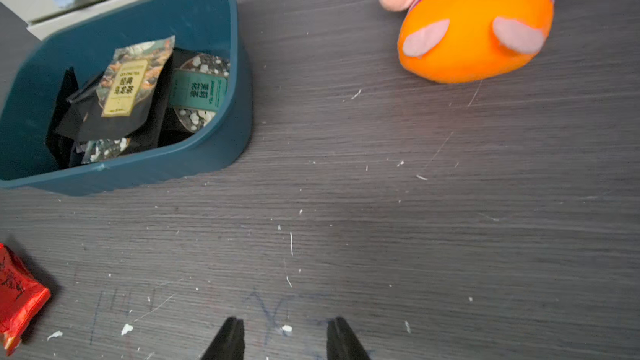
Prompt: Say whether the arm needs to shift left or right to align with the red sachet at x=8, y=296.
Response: Left

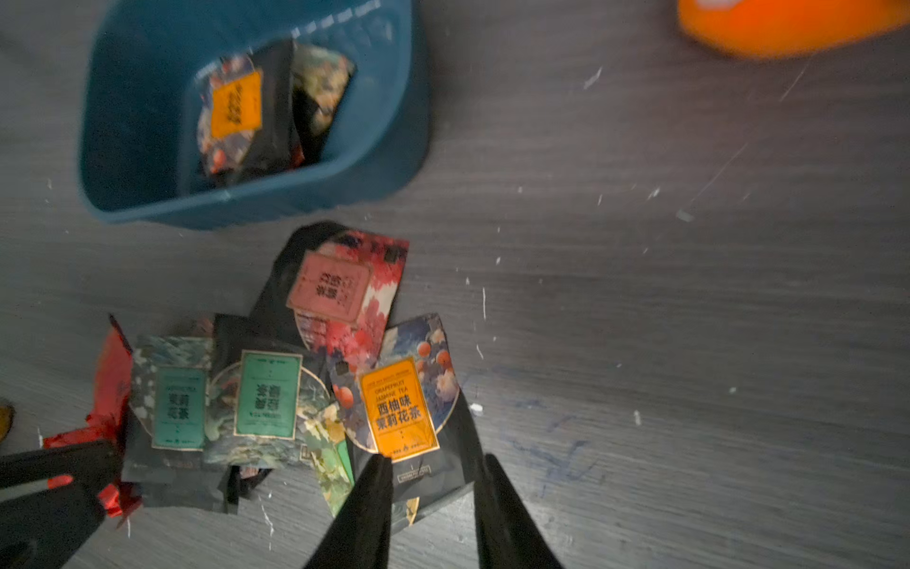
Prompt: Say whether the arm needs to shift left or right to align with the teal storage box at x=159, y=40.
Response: Left

